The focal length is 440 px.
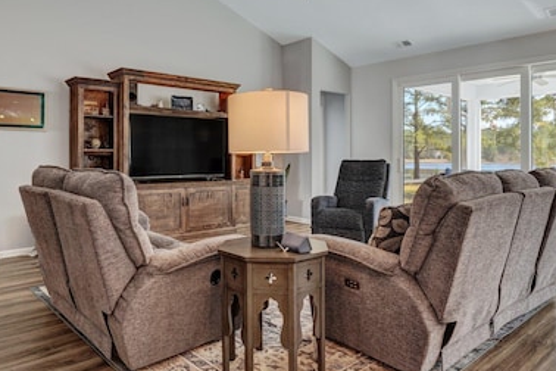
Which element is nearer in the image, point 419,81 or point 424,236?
point 424,236

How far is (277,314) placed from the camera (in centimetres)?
302

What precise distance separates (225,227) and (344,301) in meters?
3.60

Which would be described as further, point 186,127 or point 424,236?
point 186,127

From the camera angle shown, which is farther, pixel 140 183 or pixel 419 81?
pixel 419 81

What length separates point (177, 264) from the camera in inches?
84.3

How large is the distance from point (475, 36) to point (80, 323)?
552cm

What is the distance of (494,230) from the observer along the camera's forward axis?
2155mm

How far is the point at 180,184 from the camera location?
5.35 meters

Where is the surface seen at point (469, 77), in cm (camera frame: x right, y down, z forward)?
(262, -149, 595)

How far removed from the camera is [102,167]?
515 cm

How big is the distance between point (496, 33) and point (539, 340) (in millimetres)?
4168

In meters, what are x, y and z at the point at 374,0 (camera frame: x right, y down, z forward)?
(1.19, -2.29, 5.27)

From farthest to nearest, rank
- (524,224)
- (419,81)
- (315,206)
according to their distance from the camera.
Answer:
(419,81)
(315,206)
(524,224)

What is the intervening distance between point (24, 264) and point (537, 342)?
430 centimetres

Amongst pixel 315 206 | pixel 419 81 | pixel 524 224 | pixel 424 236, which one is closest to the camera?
pixel 424 236

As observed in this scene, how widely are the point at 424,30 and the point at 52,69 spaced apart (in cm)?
462

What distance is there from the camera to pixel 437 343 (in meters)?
2.16

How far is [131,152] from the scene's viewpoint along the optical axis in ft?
16.9

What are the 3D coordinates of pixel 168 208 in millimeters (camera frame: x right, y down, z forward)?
(-1324, 264, 5241)

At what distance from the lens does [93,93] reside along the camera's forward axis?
5.07 meters

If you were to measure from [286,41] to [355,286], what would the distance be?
5.37 meters

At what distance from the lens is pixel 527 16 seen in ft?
16.4
